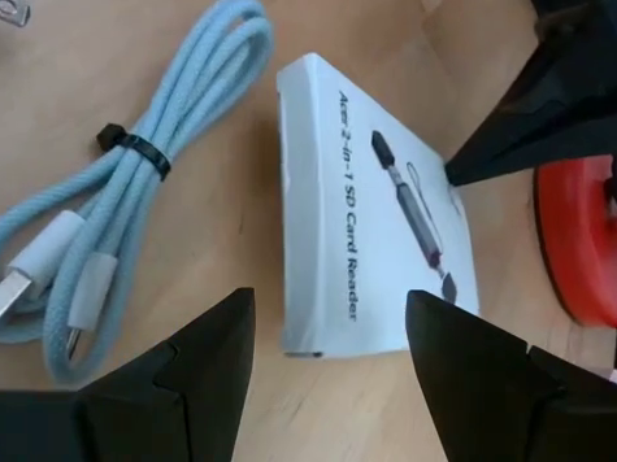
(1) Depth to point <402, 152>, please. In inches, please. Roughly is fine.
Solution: 7 in
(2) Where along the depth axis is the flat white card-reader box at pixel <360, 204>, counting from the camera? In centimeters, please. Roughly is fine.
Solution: 13 cm
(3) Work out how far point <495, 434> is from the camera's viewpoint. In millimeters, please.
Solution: 68 mm
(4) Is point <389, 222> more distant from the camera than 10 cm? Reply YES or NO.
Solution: YES
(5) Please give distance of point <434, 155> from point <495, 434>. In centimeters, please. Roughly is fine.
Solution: 15 cm
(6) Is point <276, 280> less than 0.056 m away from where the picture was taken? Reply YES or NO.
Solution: NO
